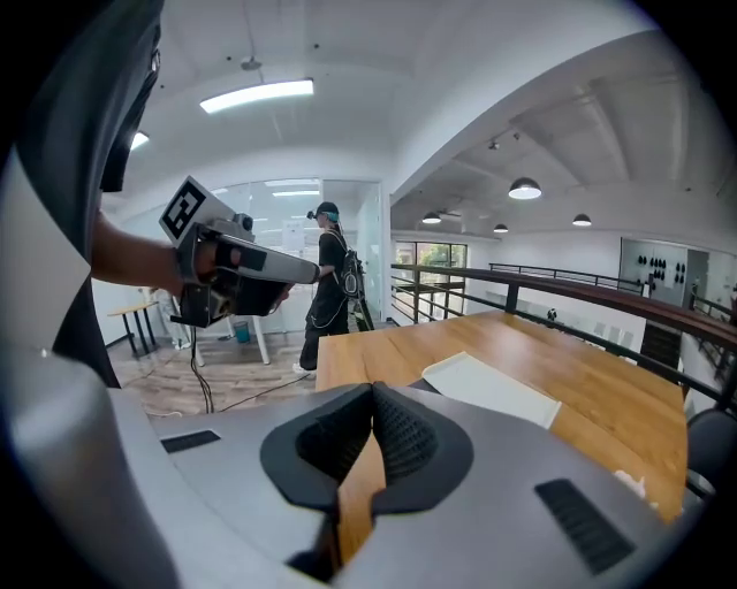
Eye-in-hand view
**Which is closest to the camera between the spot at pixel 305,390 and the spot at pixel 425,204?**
That's the spot at pixel 305,390.

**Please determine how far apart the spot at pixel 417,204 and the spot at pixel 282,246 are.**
About 4.65m apart.

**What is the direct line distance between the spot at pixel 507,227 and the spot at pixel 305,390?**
Around 8.31m.

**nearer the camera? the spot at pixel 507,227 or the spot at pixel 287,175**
Closer: the spot at pixel 287,175

